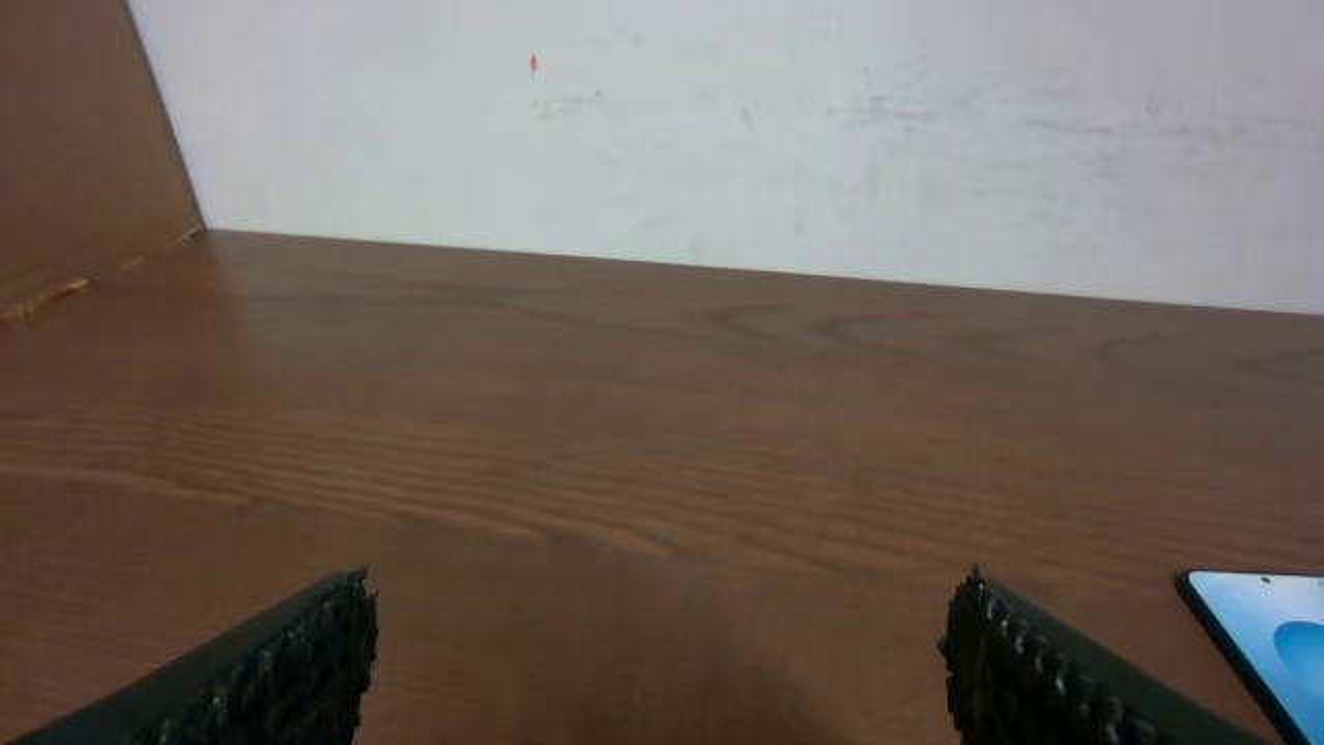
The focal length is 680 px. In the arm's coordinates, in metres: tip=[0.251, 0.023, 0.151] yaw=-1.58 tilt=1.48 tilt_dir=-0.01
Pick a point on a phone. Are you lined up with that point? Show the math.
Phone: pixel (1256, 609)
Where the gripper would land if lowered straight down: below the picture
Error right in the picture: about 0.265 m
Error up in the picture: about 0.132 m
Picture right, in the arm's axes = (cos(yaw), sin(yaw)) = (cos(-1.58), sin(-1.58)) = (-0.009, -1.000)
Picture up, in the arm's axes = (-sin(yaw), cos(yaw)) = (1.000, -0.009)
Move = error right * picture right + error up * picture up = 0.265 * (-0.009, -1.000) + 0.132 * (1.000, -0.009) = (0.130, -0.266) m
Goal = tip + move = (0.251, 0.023) + (0.130, -0.266) = (0.381, -0.243) m
Distance to move = sqrt(0.130^2 + (-0.266)^2) = 0.296 m
Lined up (within 0.02 m)? 0.296 >= 0.02, so no
